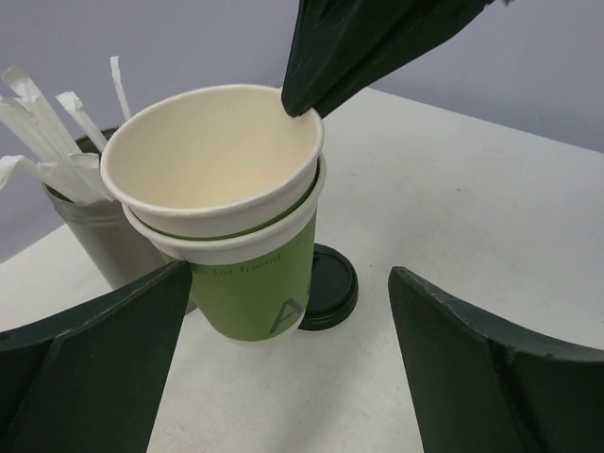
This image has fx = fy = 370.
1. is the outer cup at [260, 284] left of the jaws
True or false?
true
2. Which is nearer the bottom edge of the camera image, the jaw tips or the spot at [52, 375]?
the spot at [52, 375]
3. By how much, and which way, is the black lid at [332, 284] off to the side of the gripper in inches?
right 1.4 inches
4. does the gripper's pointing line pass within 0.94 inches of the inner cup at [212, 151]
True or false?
false
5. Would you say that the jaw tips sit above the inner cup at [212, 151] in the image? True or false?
false
